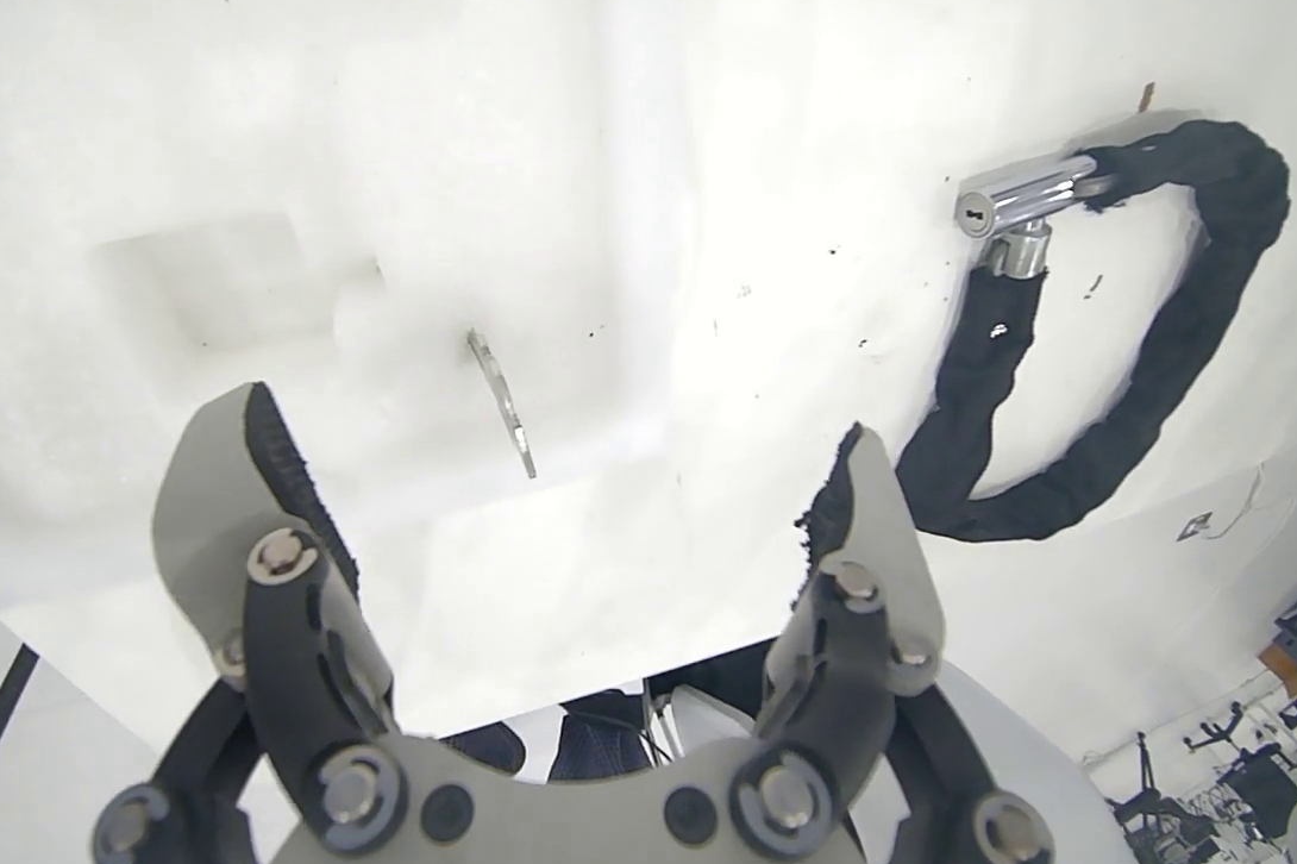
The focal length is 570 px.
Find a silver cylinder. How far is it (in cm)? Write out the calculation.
Pixel: (1045, 187)
Opposite edges: (955, 218), (1093, 173)
Size in the image = √((1093 - 955)² + (218 - 173)²) = 145 px
Actual size ≈ 5.1 cm
Distance = focal length × actual size / size in the image = 570 × 5.1 / 145 = 20.0 cm
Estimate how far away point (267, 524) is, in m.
0.095
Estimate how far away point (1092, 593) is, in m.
2.018
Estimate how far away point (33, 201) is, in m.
0.109
